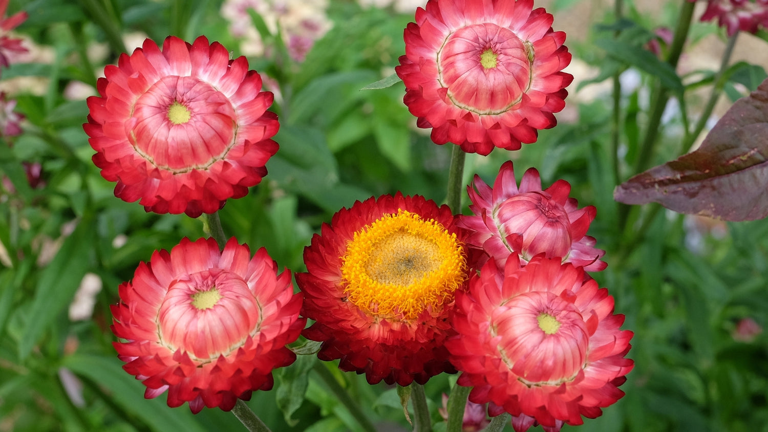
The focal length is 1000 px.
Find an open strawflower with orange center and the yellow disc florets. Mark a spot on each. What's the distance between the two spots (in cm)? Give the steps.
Open strawflower with orange center: pixel (384, 287), depth ~ 25.3 cm
Yellow disc florets: pixel (402, 266), depth ~ 25.9 cm
Gap in the image plane ~ 0.7 cm
Depth gap = 25.9 - 25.3 = 0.6 cm
Straight-line distance = sqrt(gap in the image plane**2 + depth gap**2) = sqrt(0.7**2 + 0.6**2) = 0.9 cm
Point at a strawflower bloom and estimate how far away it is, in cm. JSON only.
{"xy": [181, 127], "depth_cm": 25.0}
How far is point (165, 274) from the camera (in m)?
0.254
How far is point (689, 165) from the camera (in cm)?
24.3
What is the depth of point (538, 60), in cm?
26.4
